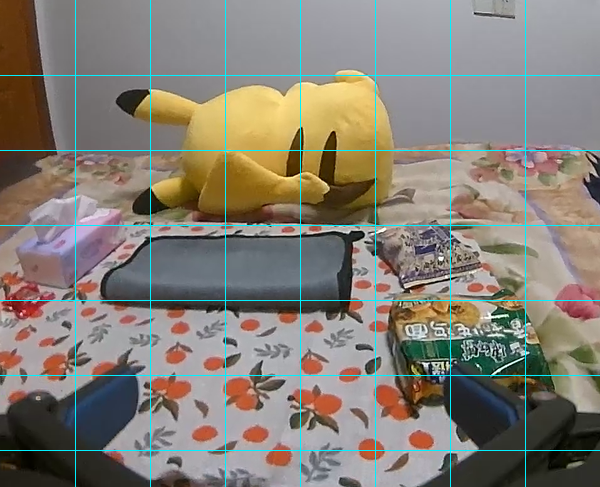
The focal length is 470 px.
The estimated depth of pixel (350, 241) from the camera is 63.6 cm.
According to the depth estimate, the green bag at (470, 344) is 39.1 cm from the camera.
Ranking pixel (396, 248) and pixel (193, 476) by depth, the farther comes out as pixel (396, 248).
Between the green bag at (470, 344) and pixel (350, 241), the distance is 27.5 cm.
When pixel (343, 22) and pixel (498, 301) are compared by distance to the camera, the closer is pixel (498, 301).
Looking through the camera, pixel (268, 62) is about 180.1 cm away.
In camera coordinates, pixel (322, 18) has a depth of 169.0 cm.
